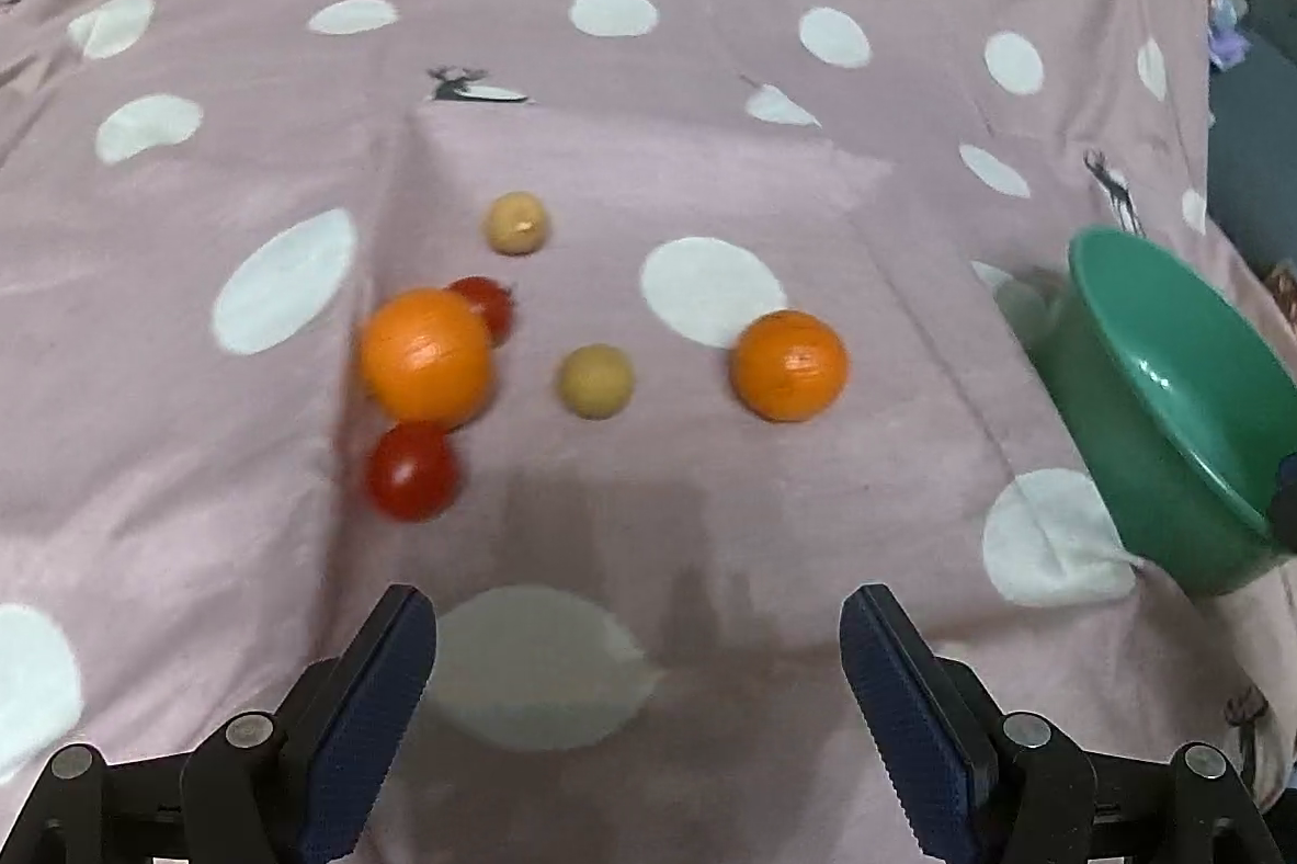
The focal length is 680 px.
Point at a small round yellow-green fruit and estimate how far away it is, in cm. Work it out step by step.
Position in the image: (594, 381)
Edge pixels: (557, 382), (634, 382)
Apparent span = 634 - 557 = 77 px
Actual span: about 2.7 cm
Distance = focal length * actual span / apparent span = 680 * 2.7 / 77 = 23.8 cm
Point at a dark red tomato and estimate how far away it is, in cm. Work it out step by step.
Position in the image: (412, 469)
Edge pixels: (414, 422), (414, 521)
Apparent span = 521 - 422 = 99 px
Actual span: about 2.9 cm
Distance = focal length * actual span / apparent span = 680 * 2.9 / 99 = 19.9 cm
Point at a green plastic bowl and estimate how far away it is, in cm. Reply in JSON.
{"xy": [1185, 464], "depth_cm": 19.1}
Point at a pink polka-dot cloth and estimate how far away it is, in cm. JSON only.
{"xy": [661, 593], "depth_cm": 20.6}
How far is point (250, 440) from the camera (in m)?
0.185
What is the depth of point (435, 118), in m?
0.294
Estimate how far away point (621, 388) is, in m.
0.235
